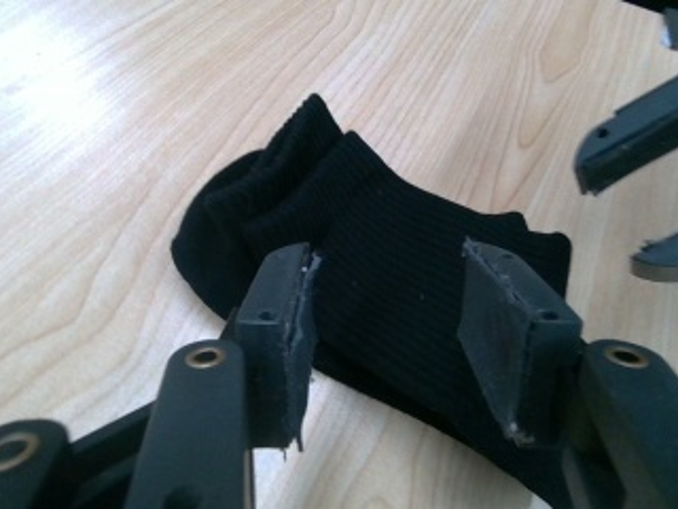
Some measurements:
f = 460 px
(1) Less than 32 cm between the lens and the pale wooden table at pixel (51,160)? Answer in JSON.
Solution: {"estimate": true}
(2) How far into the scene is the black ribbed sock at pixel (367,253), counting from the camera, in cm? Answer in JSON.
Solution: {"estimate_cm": 16.8}
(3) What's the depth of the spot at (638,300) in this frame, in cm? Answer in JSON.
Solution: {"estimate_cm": 18.3}
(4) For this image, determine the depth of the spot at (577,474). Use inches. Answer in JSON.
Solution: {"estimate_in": 2.6}
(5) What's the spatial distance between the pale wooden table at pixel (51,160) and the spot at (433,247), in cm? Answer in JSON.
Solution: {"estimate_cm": 16.3}
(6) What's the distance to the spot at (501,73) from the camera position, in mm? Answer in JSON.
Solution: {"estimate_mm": 254}
